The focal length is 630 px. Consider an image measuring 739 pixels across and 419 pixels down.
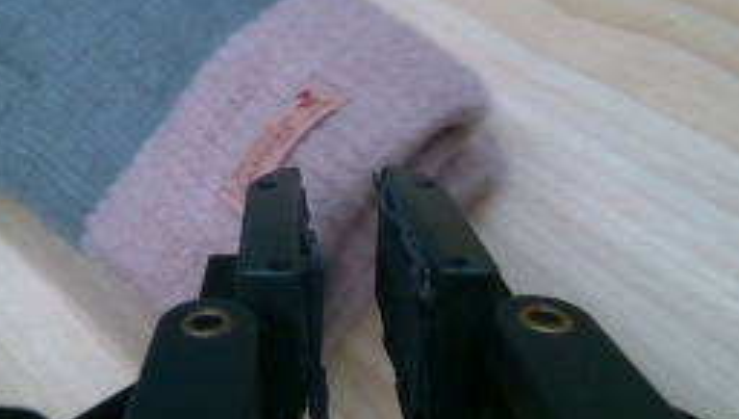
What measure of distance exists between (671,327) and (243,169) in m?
0.101

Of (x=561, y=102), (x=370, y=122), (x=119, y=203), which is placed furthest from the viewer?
(x=561, y=102)

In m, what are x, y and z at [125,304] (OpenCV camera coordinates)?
(-0.061, 0.024, 0.151)

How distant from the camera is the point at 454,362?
77 millimetres

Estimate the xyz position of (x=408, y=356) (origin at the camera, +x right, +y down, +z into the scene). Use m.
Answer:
(0.005, 0.019, 0.082)

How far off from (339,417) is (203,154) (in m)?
0.066

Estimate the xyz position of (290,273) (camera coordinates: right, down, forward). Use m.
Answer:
(-0.009, 0.007, 0.073)

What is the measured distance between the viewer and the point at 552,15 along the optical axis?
0.174m

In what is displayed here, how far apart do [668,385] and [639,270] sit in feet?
0.083

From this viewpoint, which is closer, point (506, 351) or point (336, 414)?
point (506, 351)

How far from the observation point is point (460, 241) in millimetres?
81

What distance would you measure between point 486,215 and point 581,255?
0.023 meters

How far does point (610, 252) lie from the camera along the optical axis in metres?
0.154

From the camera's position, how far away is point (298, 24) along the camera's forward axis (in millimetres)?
137

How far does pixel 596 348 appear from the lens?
0.225 ft

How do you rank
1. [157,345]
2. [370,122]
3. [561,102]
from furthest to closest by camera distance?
1. [561,102]
2. [370,122]
3. [157,345]

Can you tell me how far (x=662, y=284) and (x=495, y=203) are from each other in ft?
0.132

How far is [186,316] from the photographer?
68 mm

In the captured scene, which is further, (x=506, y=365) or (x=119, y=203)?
(x=119, y=203)

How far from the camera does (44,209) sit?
14.6 cm

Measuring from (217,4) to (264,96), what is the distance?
4.9cm

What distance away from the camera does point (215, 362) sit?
0.061 meters

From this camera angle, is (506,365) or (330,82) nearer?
(506,365)
